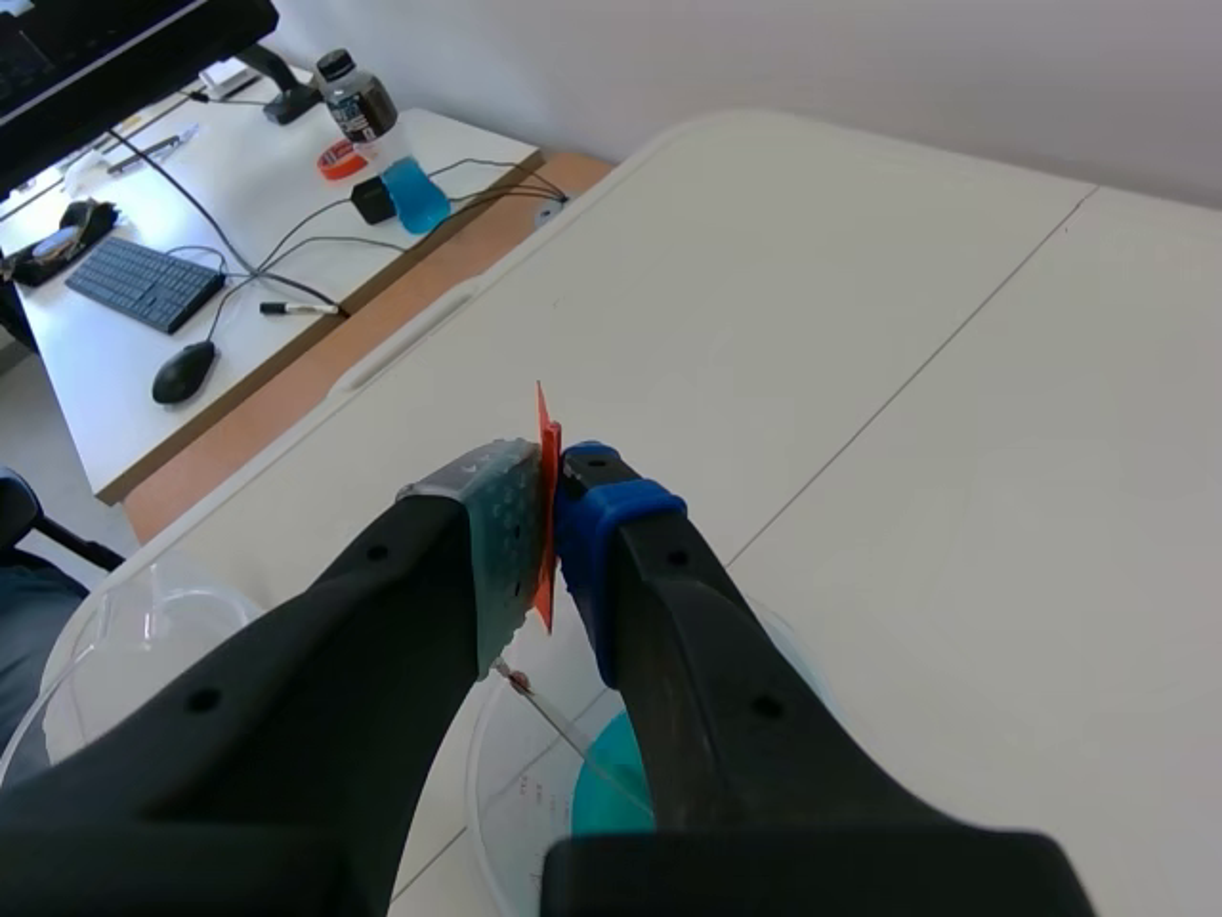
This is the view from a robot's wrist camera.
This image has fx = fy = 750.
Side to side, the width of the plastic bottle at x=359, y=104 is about 7 cm.
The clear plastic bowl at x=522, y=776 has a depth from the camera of 27 cm.
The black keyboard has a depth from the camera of 108 cm.
